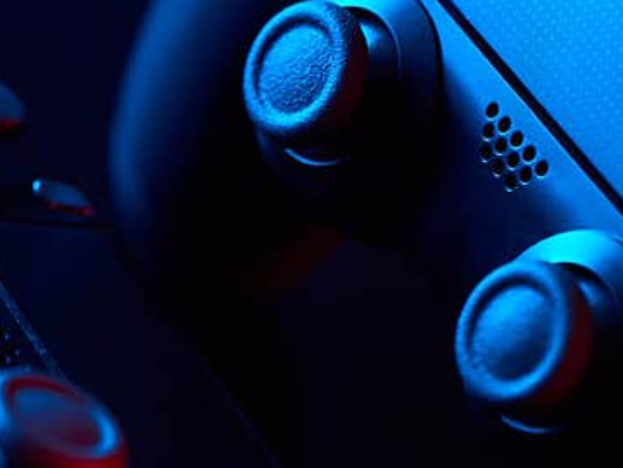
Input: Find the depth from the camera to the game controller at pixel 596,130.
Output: 0.349 m.
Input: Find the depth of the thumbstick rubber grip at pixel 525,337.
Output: 0.330 m.
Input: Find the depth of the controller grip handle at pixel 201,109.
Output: 0.401 m.
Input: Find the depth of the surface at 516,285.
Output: 0.334 m.
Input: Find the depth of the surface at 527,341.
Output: 0.330 m.
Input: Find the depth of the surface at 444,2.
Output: 0.366 m.
